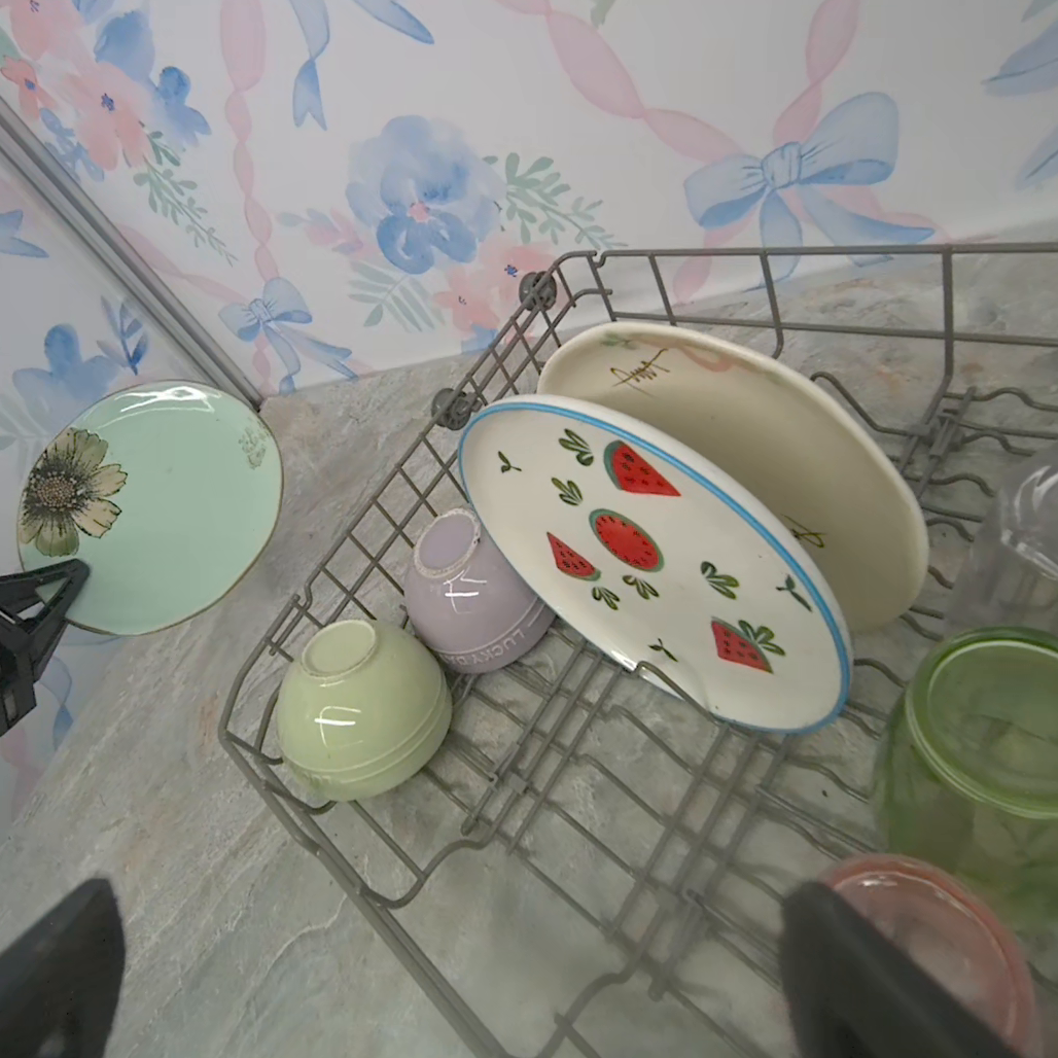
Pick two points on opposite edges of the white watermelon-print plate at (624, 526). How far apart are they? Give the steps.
Real size ≈ 19.2 cm
Edges: (477, 416), (844, 702)
Size in the image = sqrt((844 - 477)^2 + (702 - 416)^2) = 465 px
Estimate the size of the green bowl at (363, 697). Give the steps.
Real size ≈ 9.8 cm
Edges: (301, 652), (418, 769)
Size in the image = sqrt((418 - 301)^2 + (769 - 652)^2) = 165 px
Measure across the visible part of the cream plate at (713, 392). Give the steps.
Real size ≈ 16.3 cm
Edges: (598, 327), (925, 574)
Size in the image = sqrt((925 - 598)^2 + (574 - 327)^2) = 410 px
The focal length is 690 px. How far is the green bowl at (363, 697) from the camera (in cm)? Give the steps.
Depth = focal length * real size / size in the image = 690 * 9.8 / 165 = 41.0 cm
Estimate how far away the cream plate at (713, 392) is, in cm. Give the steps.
Depth = focal length * real size / size in the image = 690 * 16.3 / 410 = 27.4 cm
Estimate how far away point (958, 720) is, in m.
0.236
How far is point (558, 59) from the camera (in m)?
0.507
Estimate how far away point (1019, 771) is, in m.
0.220
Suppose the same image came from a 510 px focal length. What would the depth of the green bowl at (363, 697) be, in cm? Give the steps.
Depth = focal length * real size / size in the image = 510 * 9.8 / 165 = 30.3 cm
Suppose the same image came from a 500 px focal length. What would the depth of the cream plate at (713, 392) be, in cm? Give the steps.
Depth = focal length * real size / size in the image = 500 * 16.3 / 410 = 19.9 cm
